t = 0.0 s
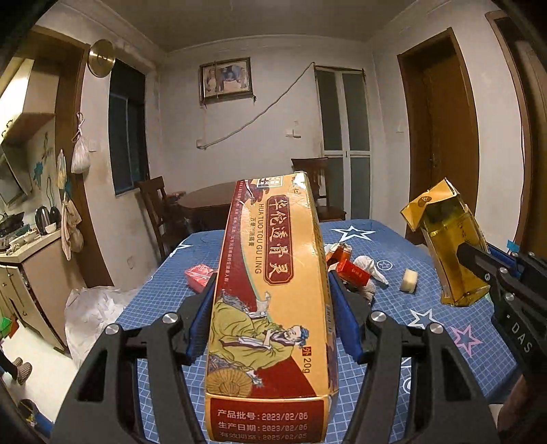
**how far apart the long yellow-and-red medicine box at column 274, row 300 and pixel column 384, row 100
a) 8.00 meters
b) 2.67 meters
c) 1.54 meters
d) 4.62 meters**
b

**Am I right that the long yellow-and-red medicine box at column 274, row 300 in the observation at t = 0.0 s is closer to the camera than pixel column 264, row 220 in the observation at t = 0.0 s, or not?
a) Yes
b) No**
a

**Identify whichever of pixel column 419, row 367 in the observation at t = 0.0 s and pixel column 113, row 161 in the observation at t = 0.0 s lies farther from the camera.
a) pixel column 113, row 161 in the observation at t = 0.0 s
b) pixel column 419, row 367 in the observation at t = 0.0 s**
a

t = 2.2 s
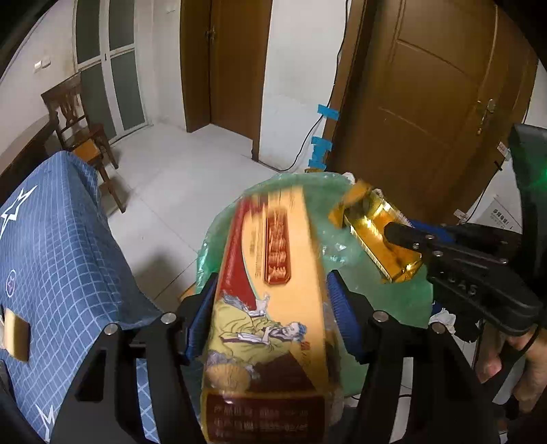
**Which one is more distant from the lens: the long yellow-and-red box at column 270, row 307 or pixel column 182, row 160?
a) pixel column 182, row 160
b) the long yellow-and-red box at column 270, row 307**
a

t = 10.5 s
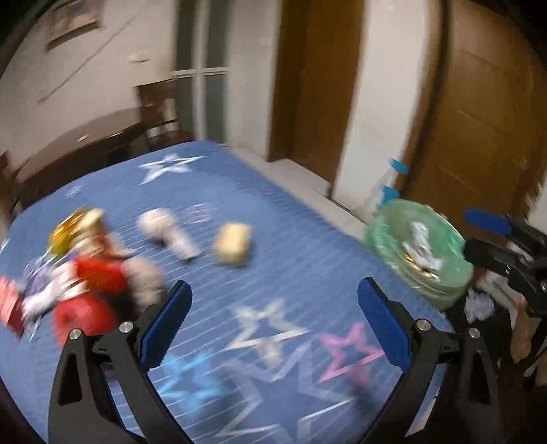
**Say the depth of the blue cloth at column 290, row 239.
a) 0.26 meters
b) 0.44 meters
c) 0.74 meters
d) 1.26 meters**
a

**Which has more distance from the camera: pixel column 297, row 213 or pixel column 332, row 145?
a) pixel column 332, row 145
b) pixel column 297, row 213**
a

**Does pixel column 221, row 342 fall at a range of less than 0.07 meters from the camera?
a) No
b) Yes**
a

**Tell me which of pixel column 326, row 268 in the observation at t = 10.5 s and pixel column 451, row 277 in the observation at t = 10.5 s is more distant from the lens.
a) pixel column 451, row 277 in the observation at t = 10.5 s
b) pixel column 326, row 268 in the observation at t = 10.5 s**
a

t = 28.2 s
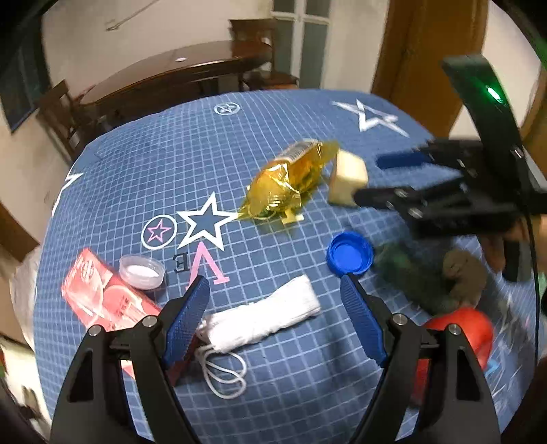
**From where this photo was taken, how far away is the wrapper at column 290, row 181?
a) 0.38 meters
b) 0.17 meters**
b

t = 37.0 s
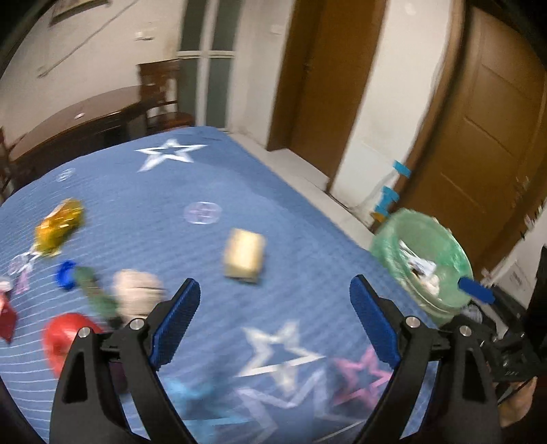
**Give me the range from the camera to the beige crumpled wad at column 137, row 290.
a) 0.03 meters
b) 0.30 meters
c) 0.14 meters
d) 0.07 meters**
c

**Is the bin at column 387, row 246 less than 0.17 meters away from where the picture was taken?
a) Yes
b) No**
b

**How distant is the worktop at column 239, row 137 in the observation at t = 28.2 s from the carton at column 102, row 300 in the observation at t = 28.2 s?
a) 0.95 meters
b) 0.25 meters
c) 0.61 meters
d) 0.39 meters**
b

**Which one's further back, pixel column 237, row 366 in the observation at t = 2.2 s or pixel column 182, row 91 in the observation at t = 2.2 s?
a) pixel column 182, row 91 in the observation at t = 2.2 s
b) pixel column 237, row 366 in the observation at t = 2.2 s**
a

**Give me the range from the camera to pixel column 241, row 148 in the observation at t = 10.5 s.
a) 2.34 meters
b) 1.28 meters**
a

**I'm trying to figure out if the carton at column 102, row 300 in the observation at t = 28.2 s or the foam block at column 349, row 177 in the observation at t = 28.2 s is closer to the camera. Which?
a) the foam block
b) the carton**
b

